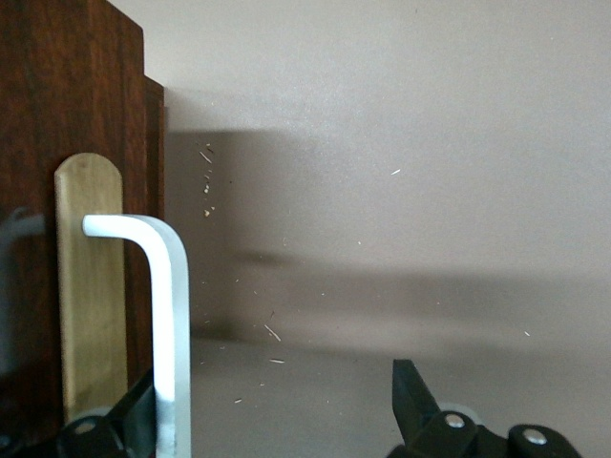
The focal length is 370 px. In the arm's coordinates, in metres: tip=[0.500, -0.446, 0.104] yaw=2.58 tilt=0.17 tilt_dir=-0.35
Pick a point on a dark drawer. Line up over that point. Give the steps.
Dark drawer: at (31, 124)
Going straight down, the gripper lands at: (318, 299)
Offset right in the picture ~ -0.071 m
Offset up in the picture ~ 0.104 m
Picture right, in the arm's axes = (cos(yaw), sin(yaw)) = (cos(2.58), sin(2.58)) = (-0.846, 0.533)
Picture up, in the arm's axes = (-sin(yaw), cos(yaw)) = (-0.533, -0.846)
Move = offset right * picture right + offset up * picture up = -0.071 * (-0.846, 0.533) + 0.104 * (-0.533, -0.846) = (0.005, -0.126) m
Target = tip + move = (0.500, -0.446) + (0.005, -0.126) = (0.505, -0.572) m
Length of the move = sqrt(0.005**2 + (-0.126)**2) = 0.126 m
Lined up before moving (within 0.02 m)? 0.126 >= 0.02, so no
